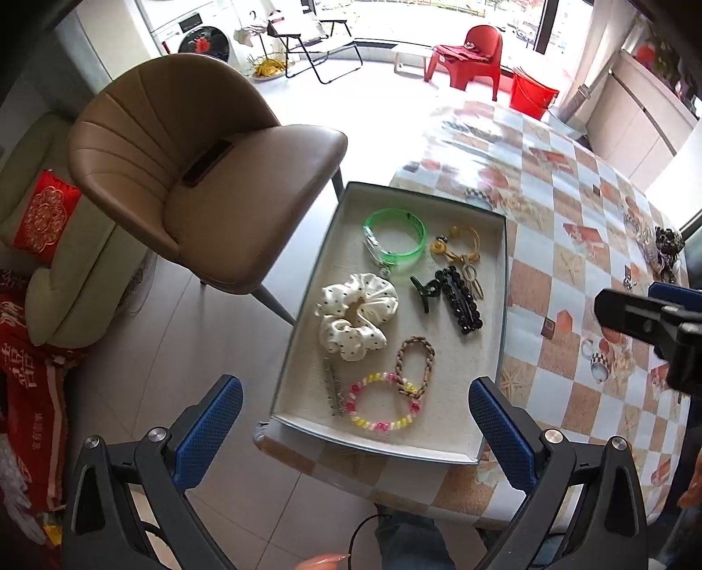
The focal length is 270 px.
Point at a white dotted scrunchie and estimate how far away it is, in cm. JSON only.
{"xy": [376, 293], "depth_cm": 28.1}
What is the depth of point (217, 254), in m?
0.492
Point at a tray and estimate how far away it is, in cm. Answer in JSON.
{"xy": [444, 434], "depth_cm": 24.9}
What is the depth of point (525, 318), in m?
0.286
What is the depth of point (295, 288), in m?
0.955
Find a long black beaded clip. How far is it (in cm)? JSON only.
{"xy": [464, 307], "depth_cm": 28.3}
